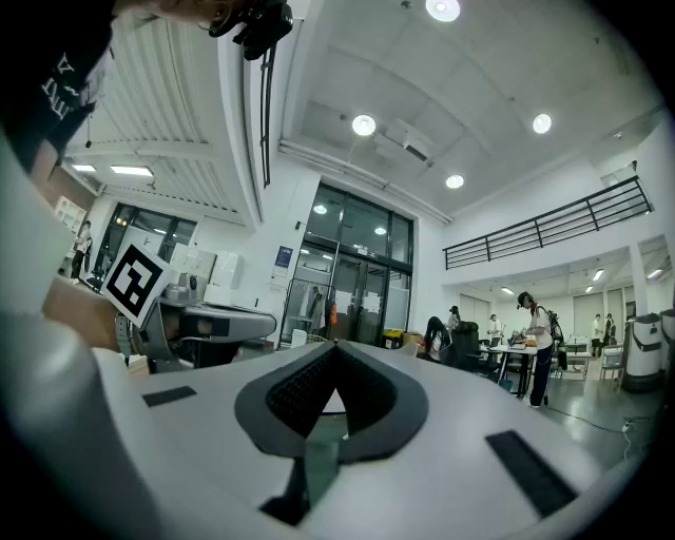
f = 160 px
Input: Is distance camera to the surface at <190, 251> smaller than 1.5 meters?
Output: no
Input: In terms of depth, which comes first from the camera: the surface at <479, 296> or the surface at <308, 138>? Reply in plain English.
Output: It looks like the surface at <308, 138> is nearer.
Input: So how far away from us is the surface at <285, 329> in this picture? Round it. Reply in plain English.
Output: Around 3.3 meters.
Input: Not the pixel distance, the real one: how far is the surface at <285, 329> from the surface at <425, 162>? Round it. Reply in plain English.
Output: Approximately 5.8 meters.
